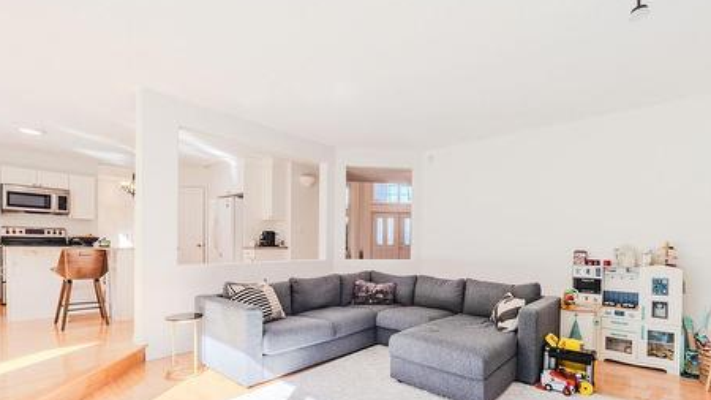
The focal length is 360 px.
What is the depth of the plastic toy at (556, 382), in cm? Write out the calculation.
Endpoints: (540, 377), (577, 386)
Actual size: about 30.4 cm
Apparent size = sqrt((577 - 540)^2 + (386 - 377)^2) = 38 px
Depth = focal length * actual size / apparent size = 360 * 30.4 / 38 = 288.0 cm
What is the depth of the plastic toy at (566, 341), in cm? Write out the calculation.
Endpoints: (544, 338), (583, 347)
Actual size: about 33.6 cm
Apparent size = sqrt((583 - 544)^2 + (347 - 338)^2) = 40 px
Depth = focal length * actual size / apparent size = 360 * 33.6 / 40 = 302.4 cm
